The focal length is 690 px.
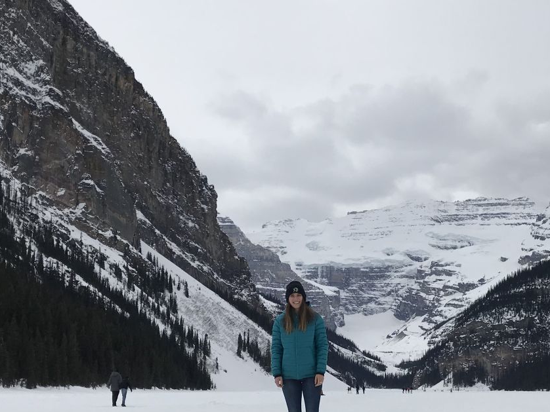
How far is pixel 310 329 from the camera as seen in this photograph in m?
11.6

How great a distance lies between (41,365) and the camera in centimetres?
8034

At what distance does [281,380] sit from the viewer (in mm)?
11788

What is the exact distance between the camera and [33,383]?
3090 inches

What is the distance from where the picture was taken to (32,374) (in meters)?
78.7

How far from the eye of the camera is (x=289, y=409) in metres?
11.8

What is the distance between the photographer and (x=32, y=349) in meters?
79.8

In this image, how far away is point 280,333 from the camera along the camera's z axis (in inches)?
460
